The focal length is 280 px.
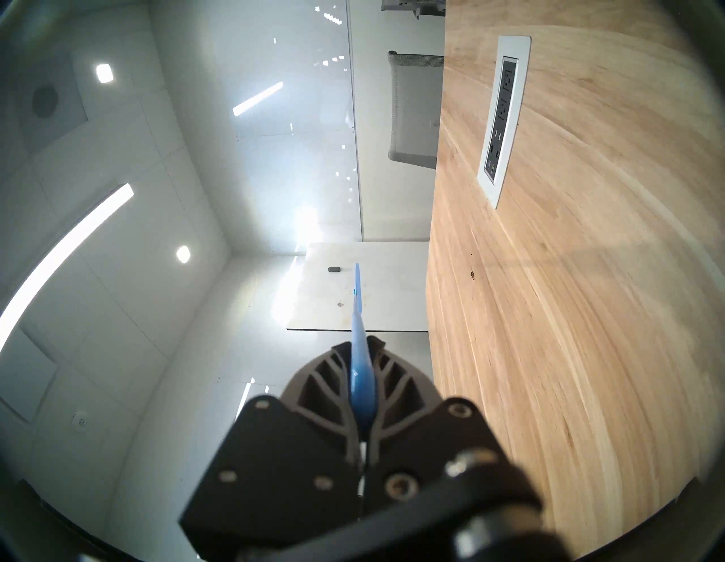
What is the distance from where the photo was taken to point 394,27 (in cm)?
194.5

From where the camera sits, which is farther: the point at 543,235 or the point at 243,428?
the point at 543,235

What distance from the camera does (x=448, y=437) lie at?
0.211 ft

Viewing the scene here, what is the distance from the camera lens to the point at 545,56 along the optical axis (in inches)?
9.60

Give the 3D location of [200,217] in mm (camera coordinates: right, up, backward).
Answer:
(-1858, 672, -3093)

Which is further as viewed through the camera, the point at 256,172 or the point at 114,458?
the point at 256,172

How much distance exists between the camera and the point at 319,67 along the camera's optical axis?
220.3 centimetres

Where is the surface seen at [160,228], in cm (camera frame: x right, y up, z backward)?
(-193.7, 44.3, -248.8)

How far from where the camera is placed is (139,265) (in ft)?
7.341

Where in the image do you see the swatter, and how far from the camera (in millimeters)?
(358,353), 105 millimeters

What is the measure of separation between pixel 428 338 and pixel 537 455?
230.1 centimetres

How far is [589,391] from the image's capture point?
20.3 cm

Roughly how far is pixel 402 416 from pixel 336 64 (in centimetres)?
279.8

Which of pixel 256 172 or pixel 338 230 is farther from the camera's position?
pixel 338 230

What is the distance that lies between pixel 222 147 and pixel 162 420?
2743mm

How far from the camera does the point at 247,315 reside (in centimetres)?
293.6

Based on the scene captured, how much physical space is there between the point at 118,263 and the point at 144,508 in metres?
1.992

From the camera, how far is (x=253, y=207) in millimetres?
3264
